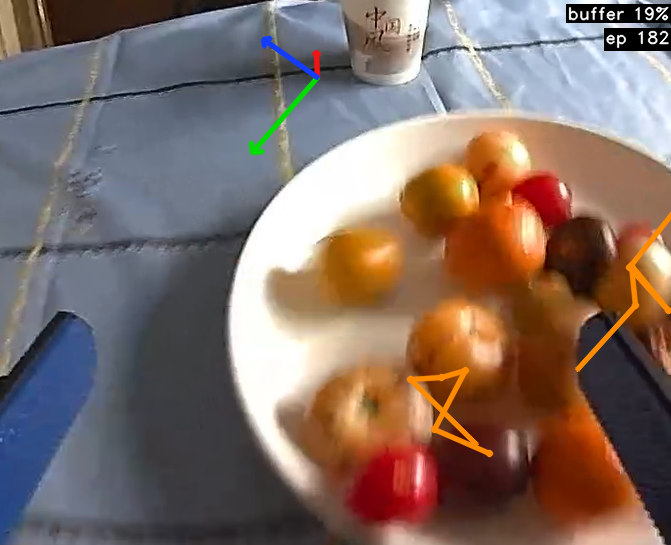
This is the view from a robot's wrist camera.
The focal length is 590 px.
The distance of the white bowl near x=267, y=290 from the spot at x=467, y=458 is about 11.6 cm.
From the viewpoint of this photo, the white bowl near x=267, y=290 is 26.1 cm away.
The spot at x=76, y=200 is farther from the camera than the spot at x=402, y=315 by 7.0 cm.
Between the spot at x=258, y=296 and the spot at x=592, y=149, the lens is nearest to the spot at x=258, y=296.
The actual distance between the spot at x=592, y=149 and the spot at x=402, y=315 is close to 14.8 cm.
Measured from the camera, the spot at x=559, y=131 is 31.4 cm away.
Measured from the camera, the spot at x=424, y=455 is 18.6 cm away.
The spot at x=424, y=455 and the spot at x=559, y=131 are 21.3 cm apart.
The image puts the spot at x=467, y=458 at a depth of 19.1 cm.
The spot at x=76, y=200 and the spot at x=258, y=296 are 16.6 cm apart.
